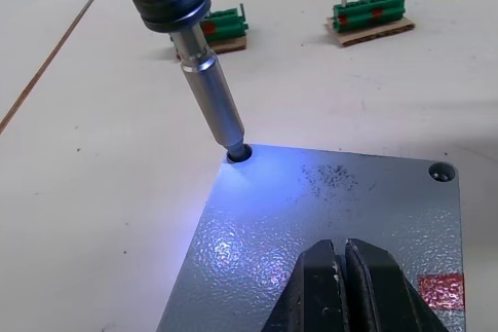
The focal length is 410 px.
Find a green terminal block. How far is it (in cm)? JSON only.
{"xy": [370, 11], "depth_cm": 25.2}
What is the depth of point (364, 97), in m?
0.22
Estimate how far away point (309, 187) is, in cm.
11.9
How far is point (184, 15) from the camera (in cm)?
8.2
